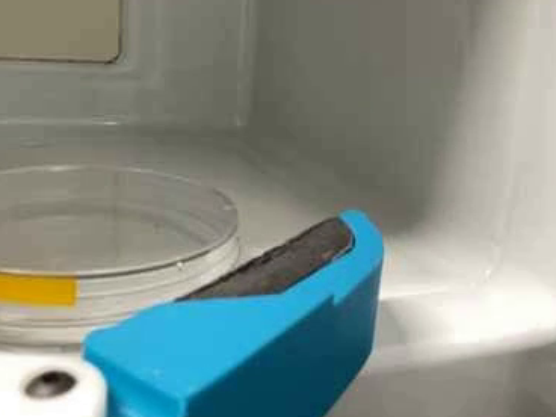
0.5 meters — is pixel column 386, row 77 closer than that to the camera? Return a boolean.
True
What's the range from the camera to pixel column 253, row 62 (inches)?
I'd estimate 15.3 inches.
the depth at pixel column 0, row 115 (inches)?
I'd say 14.4 inches.
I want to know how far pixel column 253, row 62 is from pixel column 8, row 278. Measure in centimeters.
They're about 26.1 centimeters apart.
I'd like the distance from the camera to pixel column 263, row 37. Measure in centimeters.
That's 37.4 centimeters.
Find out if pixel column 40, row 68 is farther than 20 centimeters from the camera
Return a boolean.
True
